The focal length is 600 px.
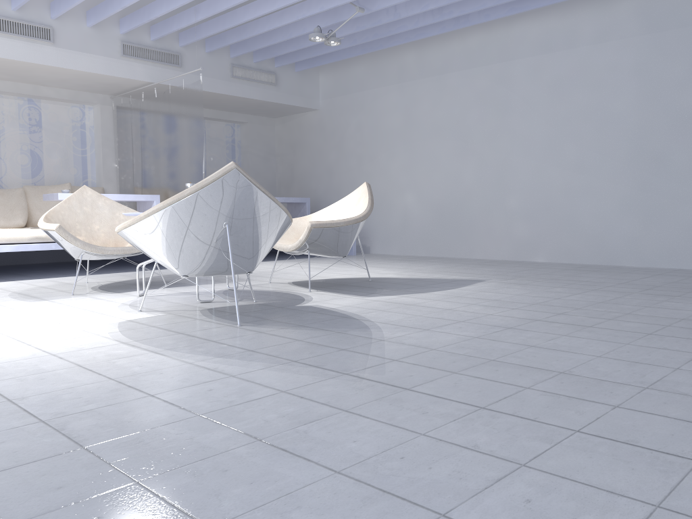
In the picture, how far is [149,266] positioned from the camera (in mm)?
6192

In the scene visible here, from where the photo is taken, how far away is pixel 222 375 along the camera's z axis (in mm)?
1911

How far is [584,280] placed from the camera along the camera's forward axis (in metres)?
4.53

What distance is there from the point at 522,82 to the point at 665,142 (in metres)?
1.59

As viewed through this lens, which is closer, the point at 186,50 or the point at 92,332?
the point at 92,332

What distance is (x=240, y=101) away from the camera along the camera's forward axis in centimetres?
777

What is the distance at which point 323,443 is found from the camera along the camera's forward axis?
1331mm

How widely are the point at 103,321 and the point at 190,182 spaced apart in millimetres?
3439

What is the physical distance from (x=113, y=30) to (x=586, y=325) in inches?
226

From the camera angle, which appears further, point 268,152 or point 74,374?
point 268,152

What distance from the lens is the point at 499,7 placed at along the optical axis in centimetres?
595

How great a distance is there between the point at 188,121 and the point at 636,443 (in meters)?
5.62

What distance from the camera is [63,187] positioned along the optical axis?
6.86 metres

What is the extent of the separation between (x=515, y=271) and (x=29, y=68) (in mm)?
5119

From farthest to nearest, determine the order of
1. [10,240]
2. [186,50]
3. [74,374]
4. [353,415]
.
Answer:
[186,50] > [10,240] > [74,374] > [353,415]

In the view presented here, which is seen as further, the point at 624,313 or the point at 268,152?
the point at 268,152

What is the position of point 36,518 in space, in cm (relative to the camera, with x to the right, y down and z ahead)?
(-52, 44, 101)

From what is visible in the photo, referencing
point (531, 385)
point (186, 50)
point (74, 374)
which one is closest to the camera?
point (531, 385)

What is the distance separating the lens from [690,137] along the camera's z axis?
5241mm

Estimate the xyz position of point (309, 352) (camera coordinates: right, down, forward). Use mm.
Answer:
(-137, 344, 2221)

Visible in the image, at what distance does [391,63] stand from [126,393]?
21.5ft

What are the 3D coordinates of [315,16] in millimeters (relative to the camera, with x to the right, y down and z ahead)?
(-322, -2546, 6281)

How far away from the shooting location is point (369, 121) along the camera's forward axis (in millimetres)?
7822
